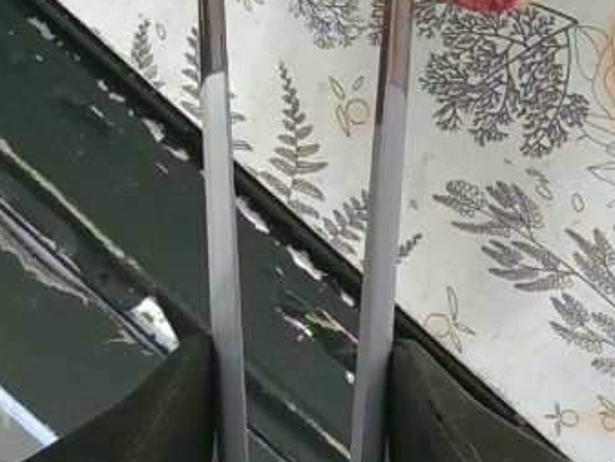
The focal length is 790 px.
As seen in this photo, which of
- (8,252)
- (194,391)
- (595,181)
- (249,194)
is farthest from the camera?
(8,252)

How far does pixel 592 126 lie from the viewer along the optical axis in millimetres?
231

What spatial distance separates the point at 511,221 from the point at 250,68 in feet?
0.308

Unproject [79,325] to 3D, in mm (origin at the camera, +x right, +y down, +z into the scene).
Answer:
(-82, 34, 282)

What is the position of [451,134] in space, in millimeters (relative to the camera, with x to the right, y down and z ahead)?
(43, -29, 240)

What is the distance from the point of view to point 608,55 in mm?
225

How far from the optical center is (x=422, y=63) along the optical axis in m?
0.237

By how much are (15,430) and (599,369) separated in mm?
214

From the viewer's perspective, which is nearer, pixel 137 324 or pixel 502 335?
pixel 502 335

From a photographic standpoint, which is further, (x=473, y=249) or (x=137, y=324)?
(x=137, y=324)

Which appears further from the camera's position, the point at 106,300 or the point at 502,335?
the point at 106,300

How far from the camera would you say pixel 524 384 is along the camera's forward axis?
0.254 metres

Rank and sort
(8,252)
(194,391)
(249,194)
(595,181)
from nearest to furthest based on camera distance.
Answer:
1. (194,391)
2. (595,181)
3. (249,194)
4. (8,252)

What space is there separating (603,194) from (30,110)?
0.188 m

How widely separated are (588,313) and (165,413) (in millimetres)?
177

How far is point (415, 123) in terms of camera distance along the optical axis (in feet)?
0.793

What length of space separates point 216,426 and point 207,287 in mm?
142

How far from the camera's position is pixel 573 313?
24.5 cm

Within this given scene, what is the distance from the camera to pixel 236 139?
25.6cm

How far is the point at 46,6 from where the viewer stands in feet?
0.853

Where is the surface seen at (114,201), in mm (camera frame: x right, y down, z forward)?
(-66, -10, 271)

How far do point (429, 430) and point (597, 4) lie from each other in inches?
6.59

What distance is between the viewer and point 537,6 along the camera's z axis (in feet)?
0.743
